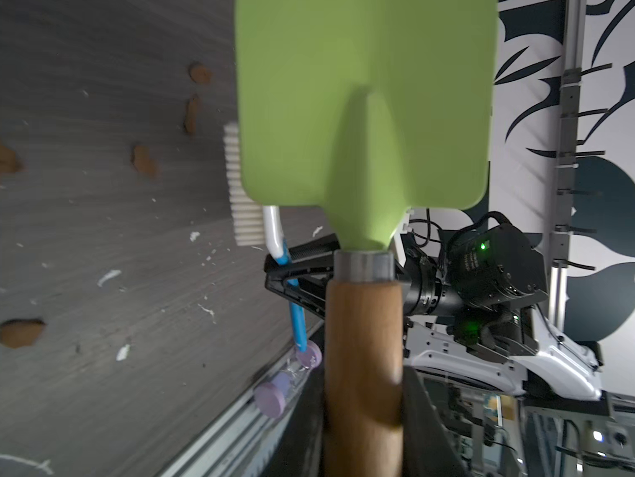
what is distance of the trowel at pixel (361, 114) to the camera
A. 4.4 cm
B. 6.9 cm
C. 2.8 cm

B.

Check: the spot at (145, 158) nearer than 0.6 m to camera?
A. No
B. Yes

B.

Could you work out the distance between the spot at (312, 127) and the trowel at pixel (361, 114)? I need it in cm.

1.3 cm

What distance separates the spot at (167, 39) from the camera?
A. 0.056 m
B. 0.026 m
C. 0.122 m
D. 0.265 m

D.

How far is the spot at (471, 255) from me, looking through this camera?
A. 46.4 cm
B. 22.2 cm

B.

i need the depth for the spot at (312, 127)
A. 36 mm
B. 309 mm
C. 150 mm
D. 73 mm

D.

